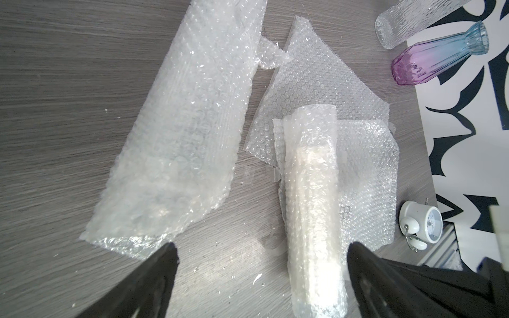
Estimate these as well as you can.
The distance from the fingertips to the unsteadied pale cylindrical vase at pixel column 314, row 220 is 15 cm.
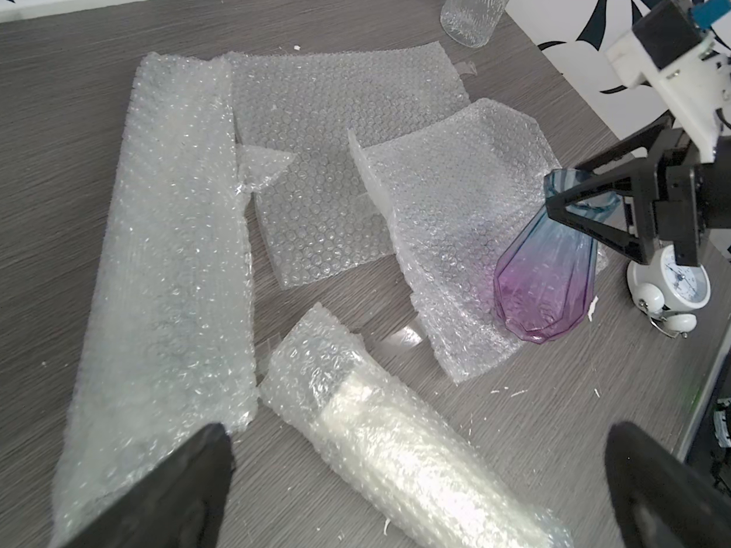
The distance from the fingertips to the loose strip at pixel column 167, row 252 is 22 cm.
